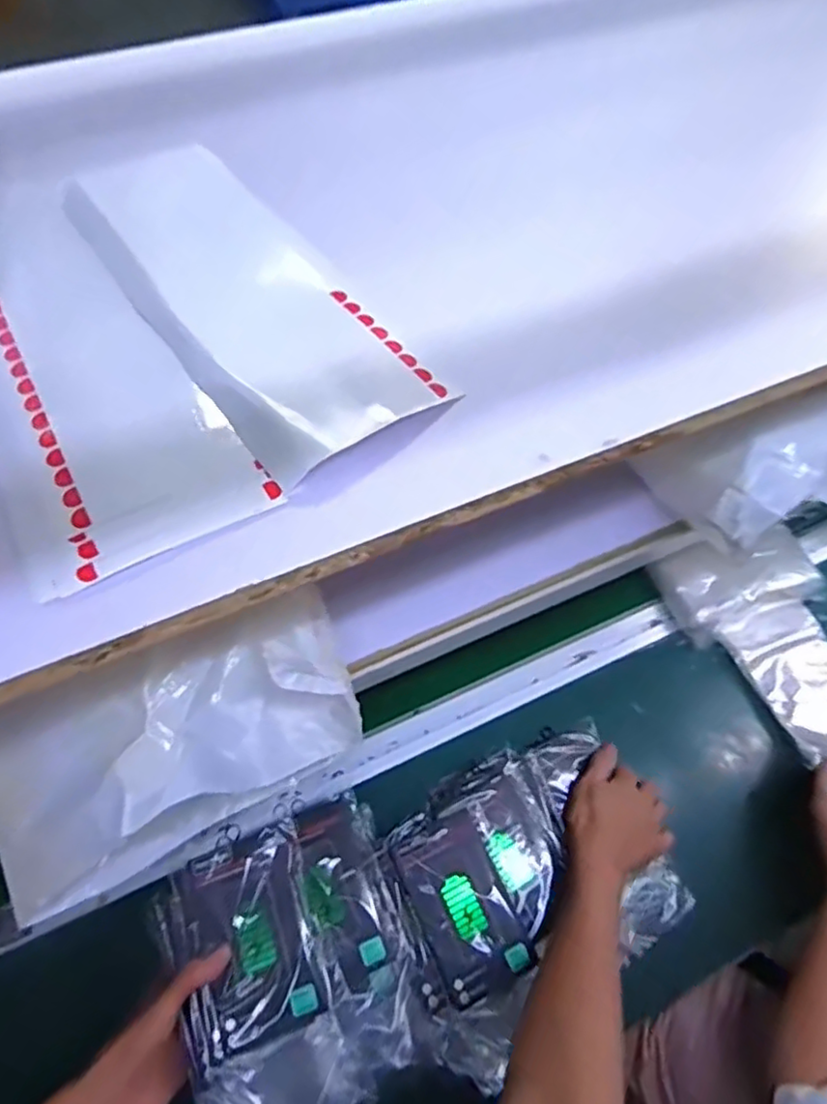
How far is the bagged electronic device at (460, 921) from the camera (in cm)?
56.3
